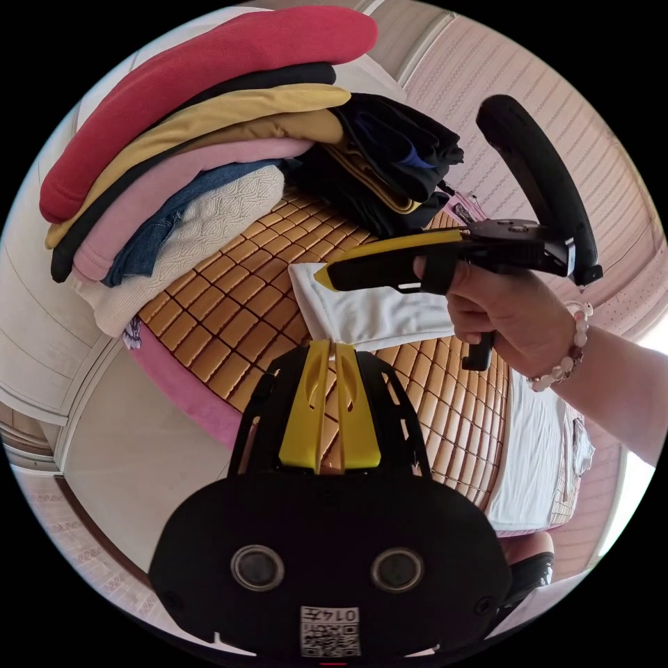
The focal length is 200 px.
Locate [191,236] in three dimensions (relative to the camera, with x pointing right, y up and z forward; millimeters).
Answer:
(-180, 129, 183)

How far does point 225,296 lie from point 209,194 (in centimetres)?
14.1

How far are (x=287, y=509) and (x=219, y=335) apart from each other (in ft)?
0.634

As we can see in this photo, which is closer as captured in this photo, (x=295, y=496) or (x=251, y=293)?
(x=295, y=496)

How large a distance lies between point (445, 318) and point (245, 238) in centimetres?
35.0

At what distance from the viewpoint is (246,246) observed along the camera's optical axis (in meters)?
0.244

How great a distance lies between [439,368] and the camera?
10.93 inches

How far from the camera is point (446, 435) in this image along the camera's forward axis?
0.236 metres

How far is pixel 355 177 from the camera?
261mm

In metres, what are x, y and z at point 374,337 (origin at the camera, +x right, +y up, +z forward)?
(0.048, 0.005, 0.250)

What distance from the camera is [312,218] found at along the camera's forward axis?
0.313 meters

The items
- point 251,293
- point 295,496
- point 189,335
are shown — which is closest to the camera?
point 295,496

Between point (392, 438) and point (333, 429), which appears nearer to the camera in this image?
point (392, 438)

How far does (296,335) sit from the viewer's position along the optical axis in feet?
0.719

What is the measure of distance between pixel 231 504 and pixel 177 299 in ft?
0.768

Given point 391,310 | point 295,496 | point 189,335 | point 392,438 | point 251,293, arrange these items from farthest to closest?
point 391,310
point 251,293
point 189,335
point 392,438
point 295,496

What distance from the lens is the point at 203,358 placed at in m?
0.175

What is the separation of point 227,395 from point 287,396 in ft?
0.421

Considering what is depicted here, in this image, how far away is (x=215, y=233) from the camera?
200 mm

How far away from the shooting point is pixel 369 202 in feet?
0.923

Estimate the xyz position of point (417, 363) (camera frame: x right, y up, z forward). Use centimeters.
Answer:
(11.7, -3.3, 26.8)

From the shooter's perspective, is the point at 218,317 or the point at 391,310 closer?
the point at 218,317

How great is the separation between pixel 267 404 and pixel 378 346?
188 mm
